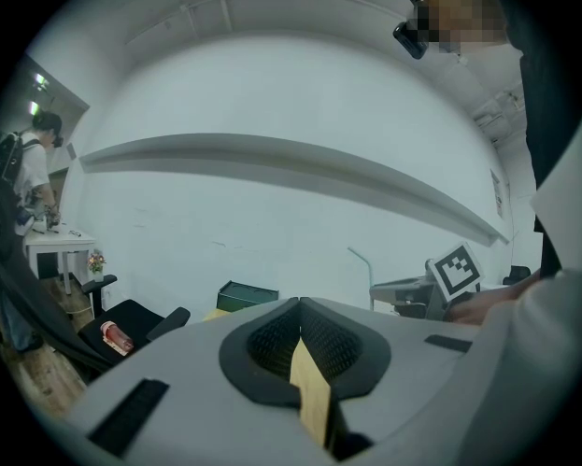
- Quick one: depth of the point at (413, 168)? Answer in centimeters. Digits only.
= 55.5
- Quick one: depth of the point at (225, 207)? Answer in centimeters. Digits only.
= 67.8
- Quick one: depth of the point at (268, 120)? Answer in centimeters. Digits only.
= 53.5
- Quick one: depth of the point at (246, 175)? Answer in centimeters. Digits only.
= 69.1
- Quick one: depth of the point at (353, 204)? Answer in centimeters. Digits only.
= 70.8
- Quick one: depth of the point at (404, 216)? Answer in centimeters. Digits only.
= 72.3
